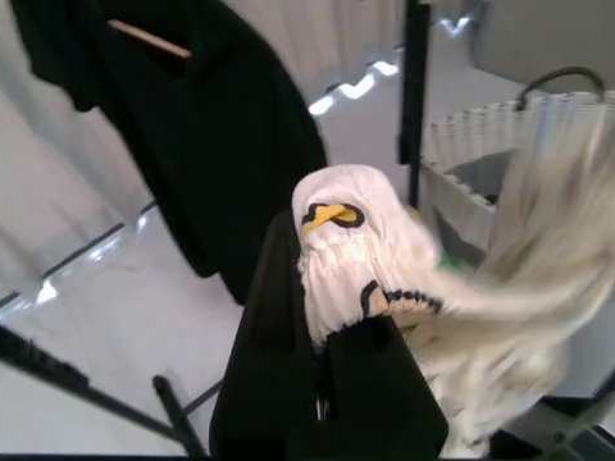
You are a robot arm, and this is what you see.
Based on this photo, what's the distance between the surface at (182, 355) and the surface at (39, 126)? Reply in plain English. Straight-line distance, the surface at (182, 355) to the surface at (39, 126): 71.8 centimetres.
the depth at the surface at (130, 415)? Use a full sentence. The surface at (130, 415) has a depth from the camera of 73.5 centimetres.
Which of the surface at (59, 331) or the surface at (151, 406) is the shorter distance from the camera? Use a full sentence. Weighing the surface at (59, 331) against the surface at (151, 406) for camera distance, the nearer is the surface at (151, 406).
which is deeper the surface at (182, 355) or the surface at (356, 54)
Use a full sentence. Measured from the camera, the farther of the surface at (182, 355) and the surface at (356, 54) is the surface at (356, 54).
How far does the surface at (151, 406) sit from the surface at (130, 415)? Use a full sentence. The distance separating the surface at (130, 415) and the surface at (151, 406) is roughly 35.3 centimetres.
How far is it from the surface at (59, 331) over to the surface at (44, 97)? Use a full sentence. The segment joining the surface at (59, 331) and the surface at (44, 97) has a length of 70.5 centimetres.
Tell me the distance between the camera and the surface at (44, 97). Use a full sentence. The surface at (44, 97) lies at roughly 96.8 centimetres from the camera.
